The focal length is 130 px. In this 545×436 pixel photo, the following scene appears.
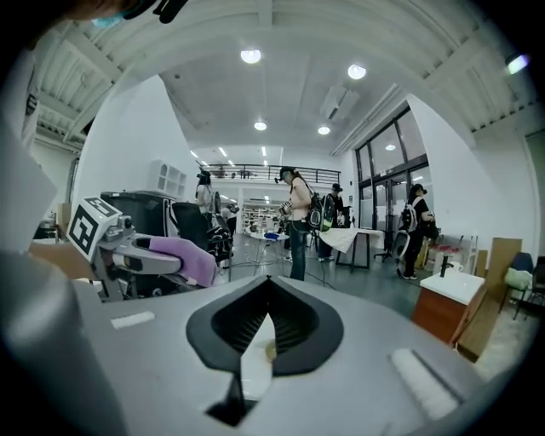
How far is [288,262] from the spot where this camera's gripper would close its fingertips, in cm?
257.7

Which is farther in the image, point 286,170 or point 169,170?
point 169,170

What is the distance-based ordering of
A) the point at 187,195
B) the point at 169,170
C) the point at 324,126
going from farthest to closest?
the point at 324,126
the point at 187,195
the point at 169,170

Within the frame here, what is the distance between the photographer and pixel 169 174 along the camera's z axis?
90.15 inches

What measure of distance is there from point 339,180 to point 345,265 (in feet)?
17.19

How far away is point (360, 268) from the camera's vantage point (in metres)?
2.07

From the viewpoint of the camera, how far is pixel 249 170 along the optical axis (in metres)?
6.58

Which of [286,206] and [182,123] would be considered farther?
[182,123]

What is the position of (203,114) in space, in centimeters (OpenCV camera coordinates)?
(-294.6, -443.8, 452.4)

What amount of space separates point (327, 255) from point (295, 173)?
2.11 meters

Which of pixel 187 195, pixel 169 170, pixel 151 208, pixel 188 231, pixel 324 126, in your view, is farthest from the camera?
pixel 324 126

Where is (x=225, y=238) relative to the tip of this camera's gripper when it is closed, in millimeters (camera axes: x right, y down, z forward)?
(-459, 208, 1181)

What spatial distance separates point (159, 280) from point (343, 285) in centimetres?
222.2

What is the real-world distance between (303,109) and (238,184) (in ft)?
14.69

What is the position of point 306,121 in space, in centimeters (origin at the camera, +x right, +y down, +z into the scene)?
(165.8, -424.3, 504.4)

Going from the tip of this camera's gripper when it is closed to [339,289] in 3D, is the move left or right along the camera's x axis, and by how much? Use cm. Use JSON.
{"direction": "right", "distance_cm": 92.7}

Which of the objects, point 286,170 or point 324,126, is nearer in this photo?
point 286,170

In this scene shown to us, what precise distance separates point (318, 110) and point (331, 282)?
6085 millimetres

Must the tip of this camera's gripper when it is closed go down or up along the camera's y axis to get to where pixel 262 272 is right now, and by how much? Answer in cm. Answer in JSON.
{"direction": "down", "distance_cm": 89.7}

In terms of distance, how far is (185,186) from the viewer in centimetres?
296.1

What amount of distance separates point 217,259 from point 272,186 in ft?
17.16

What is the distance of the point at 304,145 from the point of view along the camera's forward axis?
6.19 m

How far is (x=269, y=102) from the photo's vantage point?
4223mm

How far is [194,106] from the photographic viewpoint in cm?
399.1

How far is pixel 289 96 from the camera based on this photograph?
12.740 ft

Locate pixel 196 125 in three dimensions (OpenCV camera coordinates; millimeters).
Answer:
(-3651, -4378, 5126)

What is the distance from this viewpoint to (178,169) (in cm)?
262.6
